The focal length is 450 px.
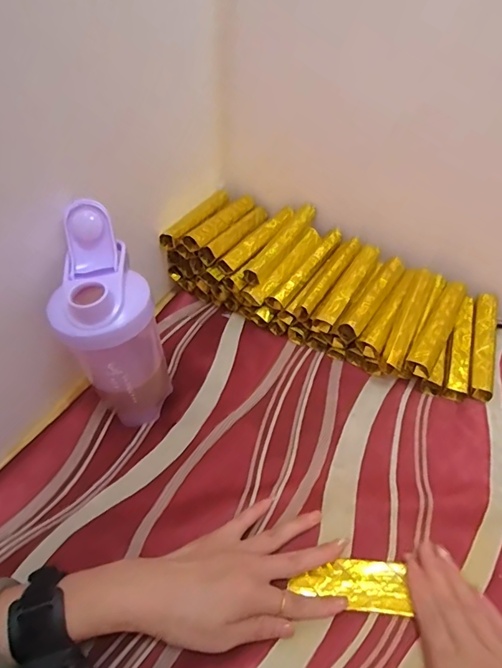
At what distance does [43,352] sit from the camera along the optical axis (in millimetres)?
465

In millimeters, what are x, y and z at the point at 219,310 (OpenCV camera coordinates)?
(-41, -31, 585)

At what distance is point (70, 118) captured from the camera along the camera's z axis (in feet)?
1.369

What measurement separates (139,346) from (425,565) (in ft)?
1.032

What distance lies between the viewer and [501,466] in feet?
1.356

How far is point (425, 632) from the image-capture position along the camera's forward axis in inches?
12.85

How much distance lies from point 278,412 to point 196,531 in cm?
14.2

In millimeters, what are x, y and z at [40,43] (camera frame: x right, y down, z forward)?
(-157, -216, 336)

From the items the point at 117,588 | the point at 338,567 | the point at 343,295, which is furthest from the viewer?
the point at 343,295

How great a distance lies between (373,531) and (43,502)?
11.75 inches

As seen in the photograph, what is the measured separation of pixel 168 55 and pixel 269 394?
370 mm

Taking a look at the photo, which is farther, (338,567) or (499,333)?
(499,333)

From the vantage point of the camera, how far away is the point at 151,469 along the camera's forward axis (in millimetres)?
437

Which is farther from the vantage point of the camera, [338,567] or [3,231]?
[3,231]

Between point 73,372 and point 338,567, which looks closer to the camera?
point 338,567

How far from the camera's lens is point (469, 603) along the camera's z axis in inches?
13.20

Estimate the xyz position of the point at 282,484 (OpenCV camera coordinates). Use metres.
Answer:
(0.029, 0.139, 0.415)

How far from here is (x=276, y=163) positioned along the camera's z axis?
626 mm

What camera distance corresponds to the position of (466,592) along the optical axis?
342mm

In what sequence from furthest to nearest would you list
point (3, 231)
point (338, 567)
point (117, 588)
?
point (3, 231) → point (338, 567) → point (117, 588)

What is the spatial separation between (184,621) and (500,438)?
0.327m

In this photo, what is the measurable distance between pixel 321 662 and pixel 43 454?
30.5 centimetres

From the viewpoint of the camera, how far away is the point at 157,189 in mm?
574
